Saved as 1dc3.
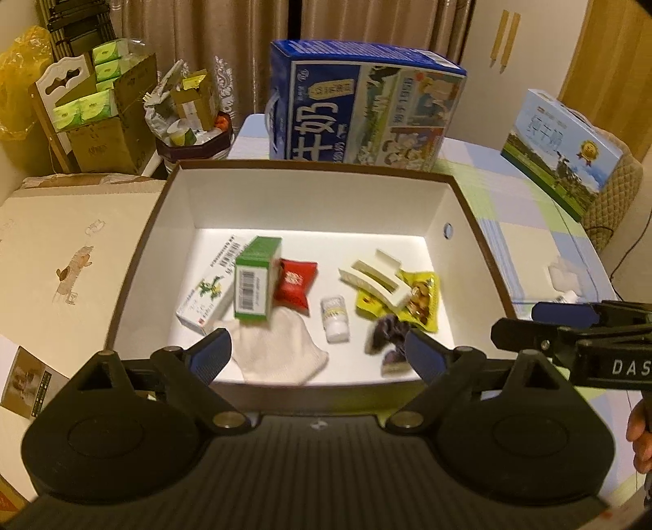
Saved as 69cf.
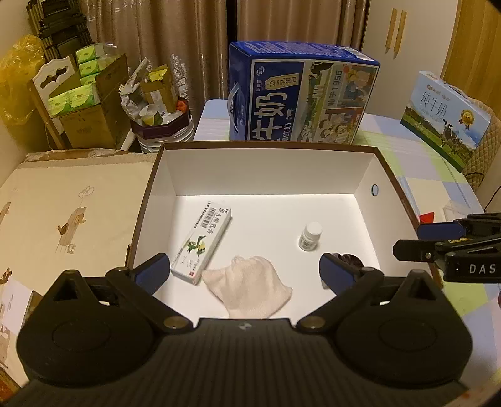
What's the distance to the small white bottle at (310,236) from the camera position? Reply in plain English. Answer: The small white bottle at (310,236) sits about 314 millimetres away.
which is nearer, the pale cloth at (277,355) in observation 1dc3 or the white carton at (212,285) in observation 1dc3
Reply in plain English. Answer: I'd say the pale cloth.
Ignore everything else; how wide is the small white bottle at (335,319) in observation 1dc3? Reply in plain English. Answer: Best guess: 28 millimetres.
